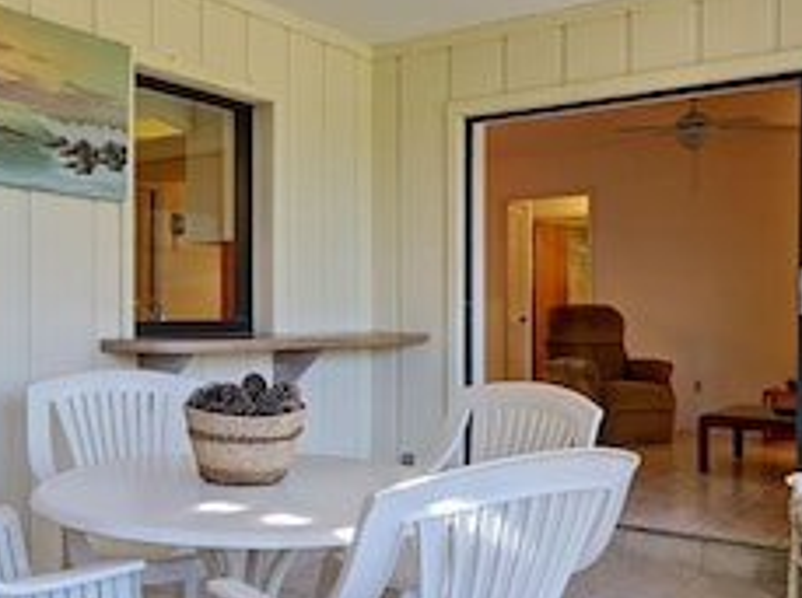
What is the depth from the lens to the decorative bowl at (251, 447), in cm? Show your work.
Opposite edges: (185, 426), (303, 429)
True size across the view: about 28.1 cm
Apparent size = sqrt((303 - 185)^2 + (429 - 426)^2) = 118 px
Focal length: about 920 px
Depth = focal length * true size / apparent size = 920 * 28.1 / 118 = 219.1 cm
